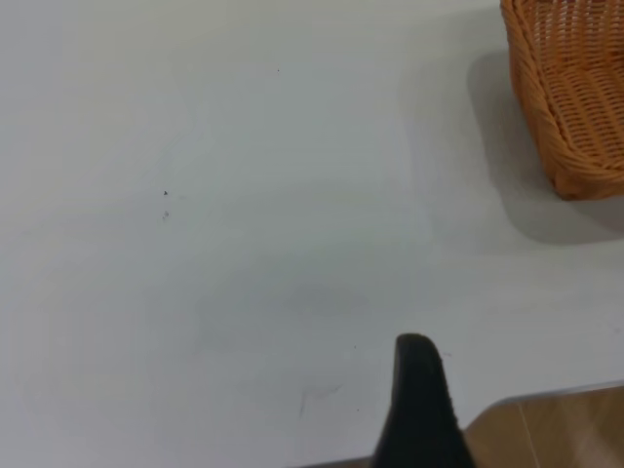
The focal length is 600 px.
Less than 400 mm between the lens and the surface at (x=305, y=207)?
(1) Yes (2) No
2
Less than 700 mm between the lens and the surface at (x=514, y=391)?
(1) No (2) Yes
2
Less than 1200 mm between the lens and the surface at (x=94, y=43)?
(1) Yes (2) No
1
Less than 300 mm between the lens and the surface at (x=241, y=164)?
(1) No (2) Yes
1
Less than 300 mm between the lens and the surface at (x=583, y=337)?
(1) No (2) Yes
1
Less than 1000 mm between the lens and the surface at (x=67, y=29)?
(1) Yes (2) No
1
